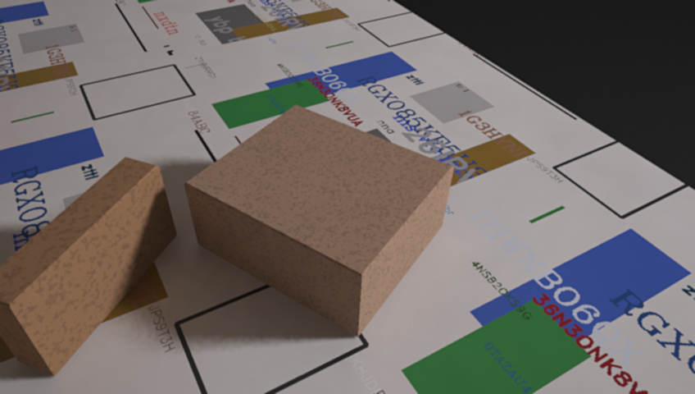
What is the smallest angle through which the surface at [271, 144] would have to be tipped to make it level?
Around 0°
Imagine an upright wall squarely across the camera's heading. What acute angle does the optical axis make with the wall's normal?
Around 42°
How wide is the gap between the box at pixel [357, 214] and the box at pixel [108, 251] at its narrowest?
Around 1.4 centimetres
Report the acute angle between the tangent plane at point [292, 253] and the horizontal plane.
Around 90°
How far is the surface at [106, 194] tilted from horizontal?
Around 0°
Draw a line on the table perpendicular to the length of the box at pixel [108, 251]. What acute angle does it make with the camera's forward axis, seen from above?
Around 69°
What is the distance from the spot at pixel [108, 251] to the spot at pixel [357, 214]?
Around 10.8 centimetres
